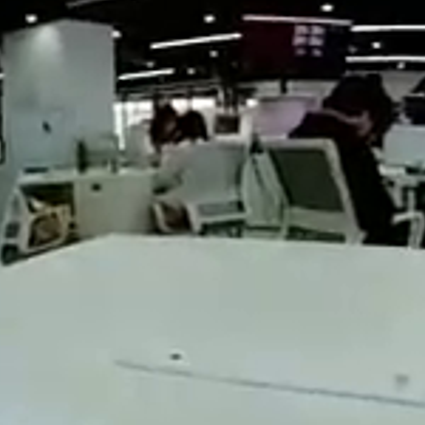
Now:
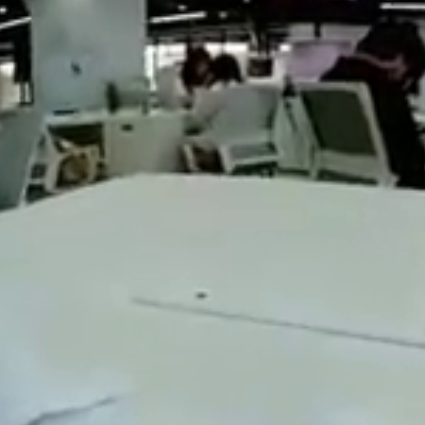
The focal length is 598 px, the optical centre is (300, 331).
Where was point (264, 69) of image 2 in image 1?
[231, 126]
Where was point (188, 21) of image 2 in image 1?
[157, 77]
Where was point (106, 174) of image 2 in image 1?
[77, 234]
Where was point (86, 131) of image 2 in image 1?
[57, 191]
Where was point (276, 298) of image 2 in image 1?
[247, 357]
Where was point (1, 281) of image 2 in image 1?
out of view
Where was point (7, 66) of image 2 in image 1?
out of view
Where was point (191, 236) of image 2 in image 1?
[164, 297]
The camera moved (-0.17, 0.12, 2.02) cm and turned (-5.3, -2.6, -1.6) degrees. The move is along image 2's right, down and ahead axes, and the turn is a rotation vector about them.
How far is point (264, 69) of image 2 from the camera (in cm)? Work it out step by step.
Same point in image 1: (231, 126)
Lens distortion: too large to triangulate
Depth by eye: about 444.3 cm
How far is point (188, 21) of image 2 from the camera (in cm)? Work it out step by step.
Same point in image 1: (157, 77)
Lens distortion: too large to triangulate
Depth by eye: about 505.7 cm
